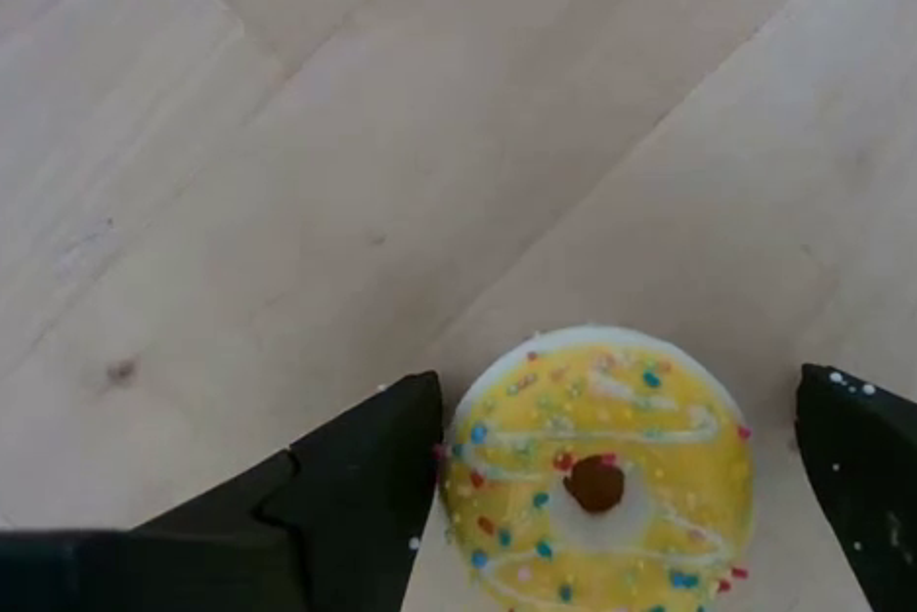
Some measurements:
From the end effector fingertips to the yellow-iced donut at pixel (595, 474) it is 2 cm.
